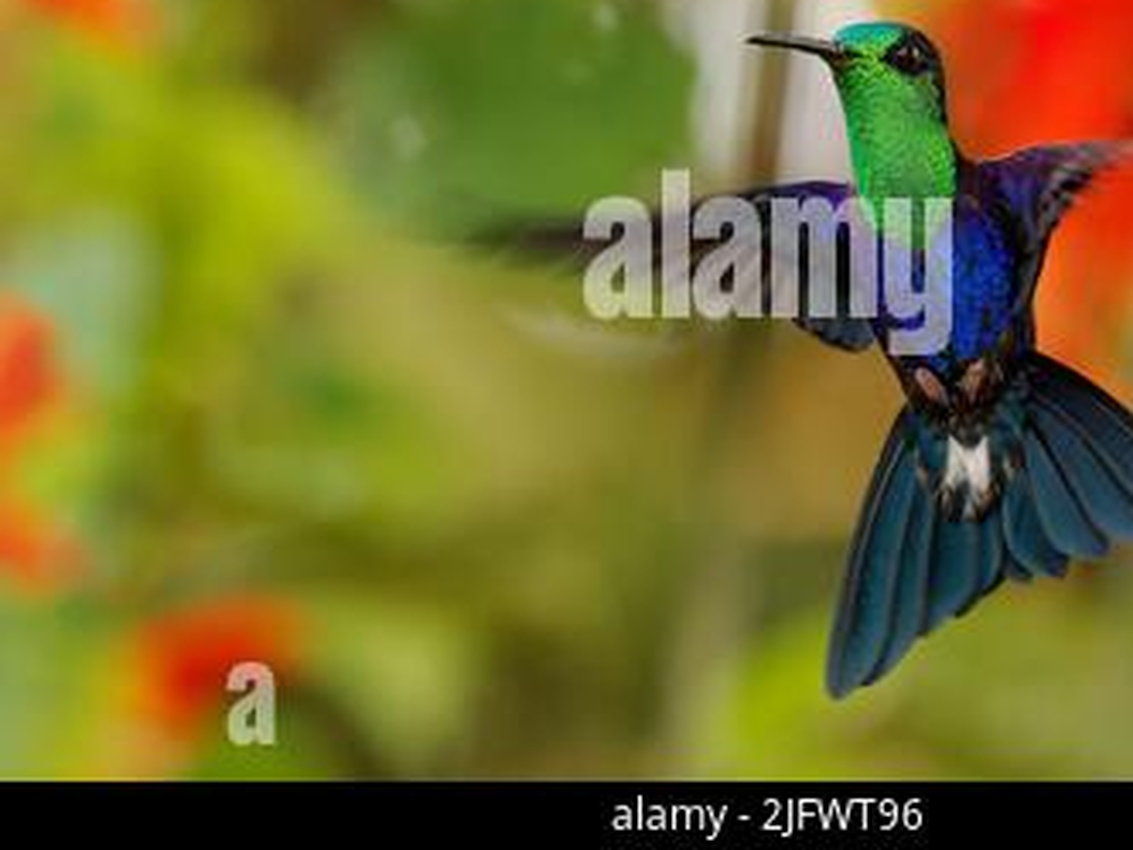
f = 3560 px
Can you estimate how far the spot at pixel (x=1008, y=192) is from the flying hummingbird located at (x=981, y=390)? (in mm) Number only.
27
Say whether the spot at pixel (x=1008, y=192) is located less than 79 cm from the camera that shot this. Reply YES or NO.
YES
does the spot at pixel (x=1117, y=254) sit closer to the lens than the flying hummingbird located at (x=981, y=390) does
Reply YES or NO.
NO
